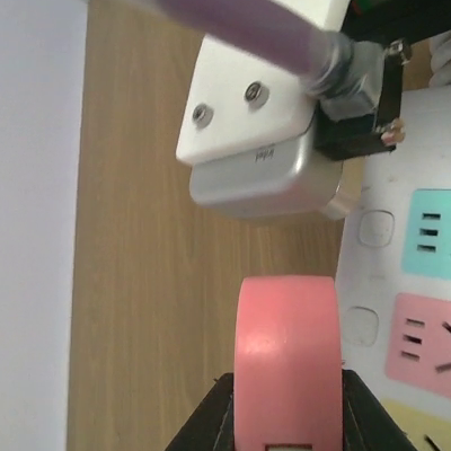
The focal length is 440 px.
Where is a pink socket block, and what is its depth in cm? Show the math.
Pixel: (435, 332)
Edge pixels: (425, 389), (440, 300)
Span in the image = √((440 - 425)² + (389 - 300)²) = 90 px
Real span ≈ 3.4 cm
Distance from the camera = focal length × real span / span in the image = 440 × 3.4 / 90 = 16.6 cm
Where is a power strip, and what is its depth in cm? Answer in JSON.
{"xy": [448, 240], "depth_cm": 16.7}
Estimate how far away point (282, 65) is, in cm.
8.0
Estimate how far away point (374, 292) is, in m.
0.19
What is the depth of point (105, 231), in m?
0.45
